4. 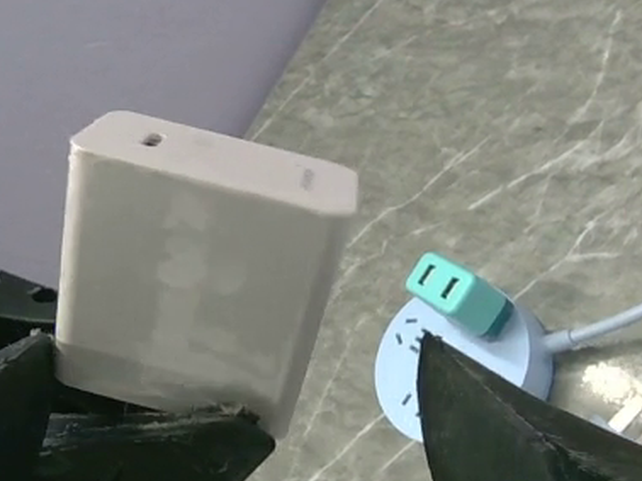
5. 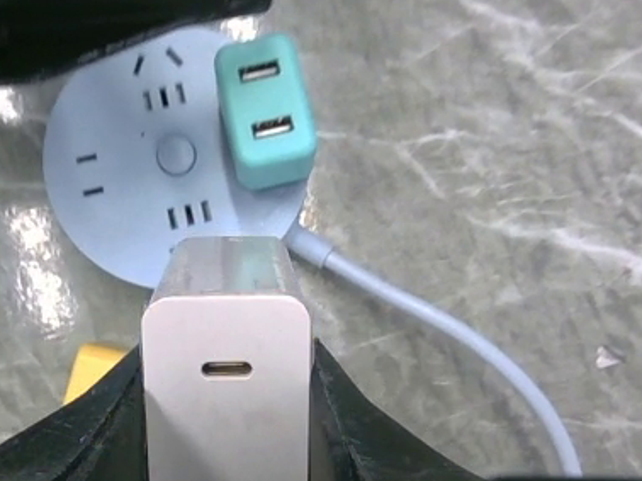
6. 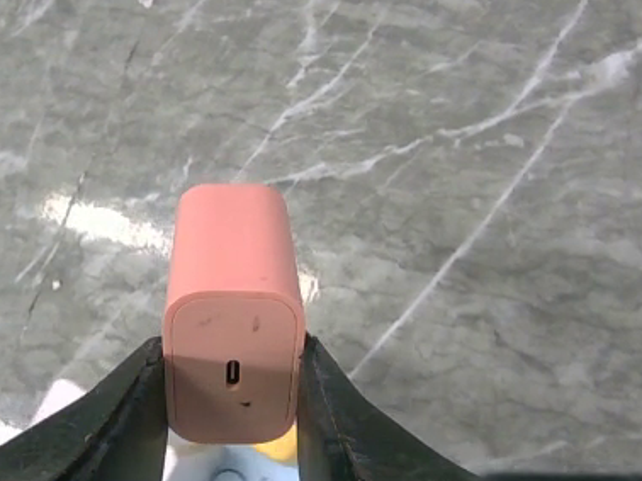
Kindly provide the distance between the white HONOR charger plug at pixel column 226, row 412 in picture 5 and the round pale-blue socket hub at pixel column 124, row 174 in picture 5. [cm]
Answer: Roughly 15.0 cm
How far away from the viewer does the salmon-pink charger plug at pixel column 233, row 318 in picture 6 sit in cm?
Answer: Roughly 12.7 cm
